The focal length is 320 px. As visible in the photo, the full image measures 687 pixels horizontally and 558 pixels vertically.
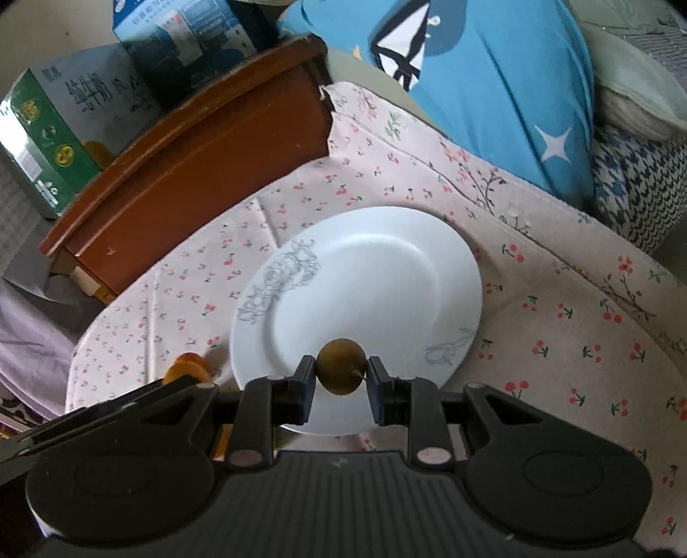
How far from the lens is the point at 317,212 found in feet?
1.154

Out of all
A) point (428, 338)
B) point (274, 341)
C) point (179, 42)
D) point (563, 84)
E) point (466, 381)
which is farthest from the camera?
point (179, 42)

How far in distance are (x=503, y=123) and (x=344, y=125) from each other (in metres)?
0.265

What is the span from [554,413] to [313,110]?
41.5 centimetres

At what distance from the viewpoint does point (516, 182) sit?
15.8 centimetres

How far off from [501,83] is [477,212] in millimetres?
105

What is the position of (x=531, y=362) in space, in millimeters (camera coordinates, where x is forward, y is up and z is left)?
(169, -47, -120)

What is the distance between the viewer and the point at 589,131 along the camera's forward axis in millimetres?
128

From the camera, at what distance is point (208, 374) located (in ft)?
0.874

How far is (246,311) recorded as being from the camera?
0.925 ft

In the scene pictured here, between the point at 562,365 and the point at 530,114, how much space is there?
5.75 inches

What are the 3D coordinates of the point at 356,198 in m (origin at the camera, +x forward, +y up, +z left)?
(0.340, 0.097, -0.019)

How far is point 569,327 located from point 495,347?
54 mm

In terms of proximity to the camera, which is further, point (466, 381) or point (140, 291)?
point (140, 291)

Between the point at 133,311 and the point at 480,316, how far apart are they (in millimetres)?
441

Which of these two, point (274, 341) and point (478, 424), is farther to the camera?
point (274, 341)

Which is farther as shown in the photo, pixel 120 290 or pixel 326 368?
pixel 120 290

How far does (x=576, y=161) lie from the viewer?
13.7 centimetres

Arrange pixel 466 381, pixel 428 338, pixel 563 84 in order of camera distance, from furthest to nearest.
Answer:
pixel 428 338 > pixel 466 381 > pixel 563 84

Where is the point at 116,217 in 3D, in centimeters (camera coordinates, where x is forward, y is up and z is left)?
(36.5, 10.0, 31.7)

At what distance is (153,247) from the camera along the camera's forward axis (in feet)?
1.386

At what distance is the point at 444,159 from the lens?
21.4cm

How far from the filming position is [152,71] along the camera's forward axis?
0.439 metres
